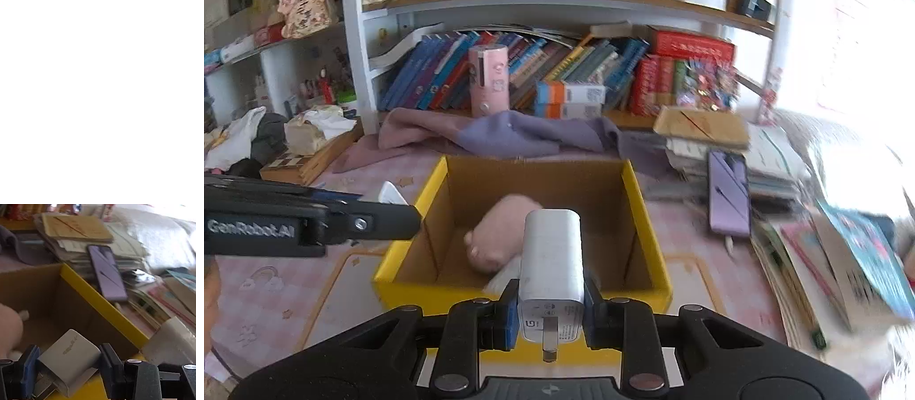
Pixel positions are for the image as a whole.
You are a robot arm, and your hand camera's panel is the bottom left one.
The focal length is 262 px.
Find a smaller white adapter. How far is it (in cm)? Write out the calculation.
Location: (70, 353)
Endpoints: (46, 351), (79, 388)
Span in pixels = sqrt((79 - 46)**2 + (388 - 351)**2) = 50 px
True span ~ 2.6 cm
Distance from the camera = focal length * true span / span in pixels = 262 * 2.6 / 50 = 13.6 cm
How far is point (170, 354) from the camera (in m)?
0.192
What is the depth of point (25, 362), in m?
0.110
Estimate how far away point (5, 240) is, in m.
0.651
